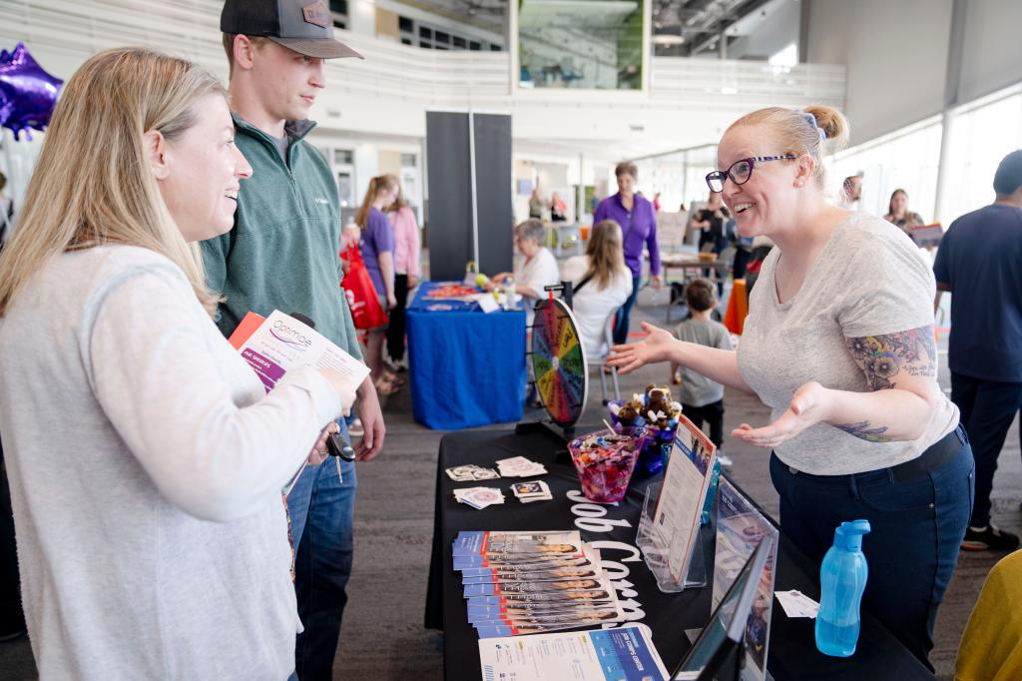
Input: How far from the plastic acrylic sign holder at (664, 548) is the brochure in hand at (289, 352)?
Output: 0.68 m
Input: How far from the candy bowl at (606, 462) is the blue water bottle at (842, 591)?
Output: 0.55 m
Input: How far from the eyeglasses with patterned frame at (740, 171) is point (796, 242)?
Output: 0.16 m
